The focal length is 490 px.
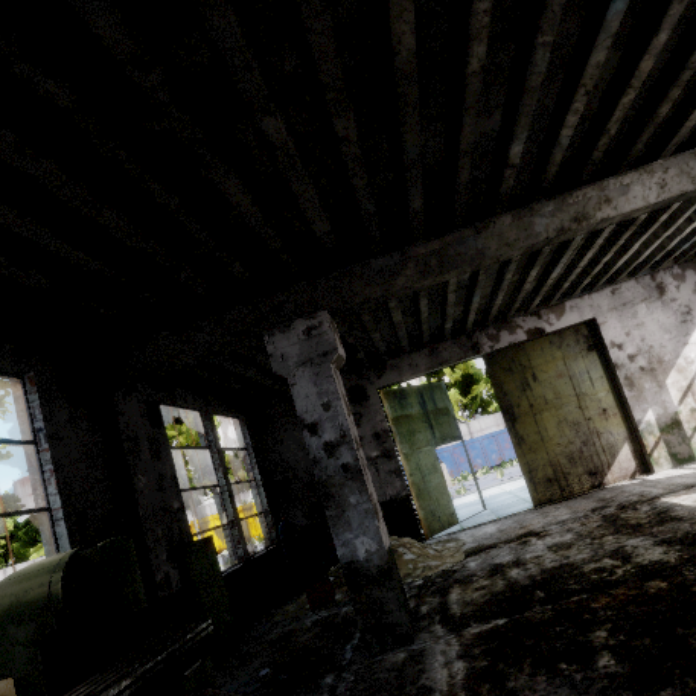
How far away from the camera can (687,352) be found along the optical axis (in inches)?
427

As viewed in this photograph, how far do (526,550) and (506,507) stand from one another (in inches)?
236

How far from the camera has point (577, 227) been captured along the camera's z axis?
580cm

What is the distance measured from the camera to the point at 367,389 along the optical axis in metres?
12.0

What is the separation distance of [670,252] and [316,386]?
30.1 feet

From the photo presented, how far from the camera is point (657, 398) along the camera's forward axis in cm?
1074

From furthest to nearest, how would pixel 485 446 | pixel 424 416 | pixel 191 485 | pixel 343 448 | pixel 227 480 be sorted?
pixel 191 485
pixel 485 446
pixel 424 416
pixel 227 480
pixel 343 448

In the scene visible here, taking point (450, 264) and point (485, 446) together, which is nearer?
point (450, 264)

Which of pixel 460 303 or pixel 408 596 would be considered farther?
pixel 460 303

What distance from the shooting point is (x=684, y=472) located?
944cm

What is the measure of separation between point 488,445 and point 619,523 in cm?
2379

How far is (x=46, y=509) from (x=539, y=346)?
1040cm

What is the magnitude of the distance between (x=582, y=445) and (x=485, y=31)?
393 inches

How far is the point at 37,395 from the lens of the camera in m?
5.88

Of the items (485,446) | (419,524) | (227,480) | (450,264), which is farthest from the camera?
(485,446)

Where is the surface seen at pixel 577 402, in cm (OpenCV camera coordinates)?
(560, 135, 1131)

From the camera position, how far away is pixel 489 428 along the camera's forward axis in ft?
121

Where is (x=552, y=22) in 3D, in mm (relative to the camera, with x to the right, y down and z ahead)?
(1445, -2252, 3571)

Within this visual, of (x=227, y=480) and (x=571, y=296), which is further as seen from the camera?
(x=571, y=296)

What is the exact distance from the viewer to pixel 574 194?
5725mm

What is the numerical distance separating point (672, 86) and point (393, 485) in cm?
908

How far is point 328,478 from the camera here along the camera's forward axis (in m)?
5.54

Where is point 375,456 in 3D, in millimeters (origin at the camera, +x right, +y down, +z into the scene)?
(703, 2667, 11624)
